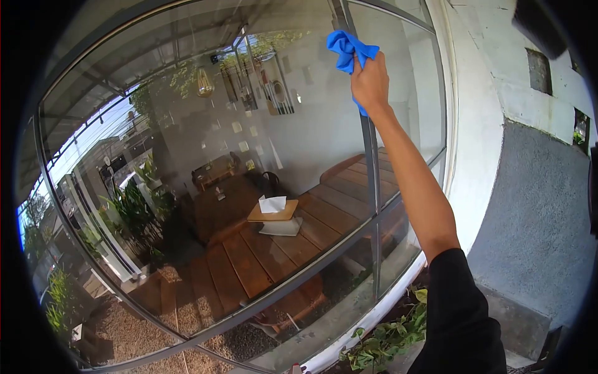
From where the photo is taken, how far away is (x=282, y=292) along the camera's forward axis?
38.5 centimetres

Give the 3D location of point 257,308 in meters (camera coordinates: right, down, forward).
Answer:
(-0.121, 0.267, 0.359)

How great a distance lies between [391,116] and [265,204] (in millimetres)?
577

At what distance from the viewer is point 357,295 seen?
877mm

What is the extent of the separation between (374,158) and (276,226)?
0.477m

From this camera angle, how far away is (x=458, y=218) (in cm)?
102.9

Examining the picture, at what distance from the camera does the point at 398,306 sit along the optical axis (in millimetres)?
1108

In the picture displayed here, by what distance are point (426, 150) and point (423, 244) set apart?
0.757 metres

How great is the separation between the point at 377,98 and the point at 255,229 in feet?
2.371

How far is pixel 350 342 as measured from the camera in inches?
32.35

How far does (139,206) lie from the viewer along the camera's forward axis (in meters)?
2.440

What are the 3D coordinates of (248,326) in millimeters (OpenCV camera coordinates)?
(-643, 1418, 1527)

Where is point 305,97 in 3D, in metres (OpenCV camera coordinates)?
(-0.052, -0.964, 1.849)

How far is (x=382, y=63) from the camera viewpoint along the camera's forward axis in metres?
0.277

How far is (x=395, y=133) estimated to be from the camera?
0.282 metres

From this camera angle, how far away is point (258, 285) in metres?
0.570
